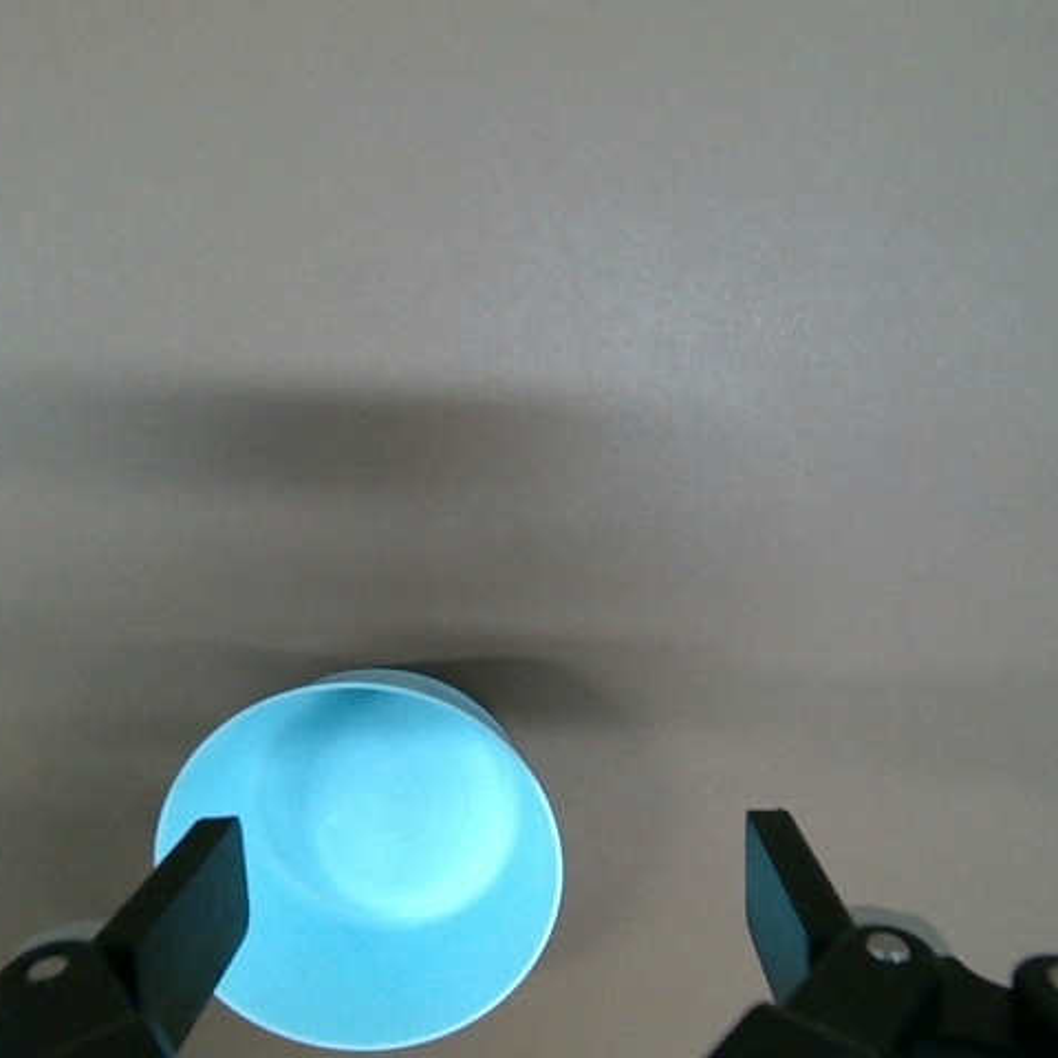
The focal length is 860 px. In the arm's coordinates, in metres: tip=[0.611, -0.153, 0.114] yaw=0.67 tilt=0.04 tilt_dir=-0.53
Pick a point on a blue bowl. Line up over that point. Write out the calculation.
Blue bowl: pixel (404, 854)
Where the gripper would land: (513, 653)
Gap right in the image ≈ -0.040 m
Gap up in the image ≈ -0.073 m
Image right, in the arm's axes = (cos(yaw), sin(yaw)) = (cos(0.67), sin(0.67)) = (0.784, 0.621)
Image up, in the arm's axes = (-sin(yaw), cos(yaw)) = (-0.621, 0.784)
Move = gap right × image right + gap up × image up = -0.040 × (0.784, 0.621) + (-0.073) × (-0.621, 0.784) = (0.014, -0.082) m
Goal = tip + move = (0.611, -0.153) + (0.014, -0.082) = (0.625, -0.235) m
Distance to move = √(0.014² + (-0.082)²) = 0.083 m
Lined up to begin with (within 0.02 m)? 0.083 ≥ 0.02, so no
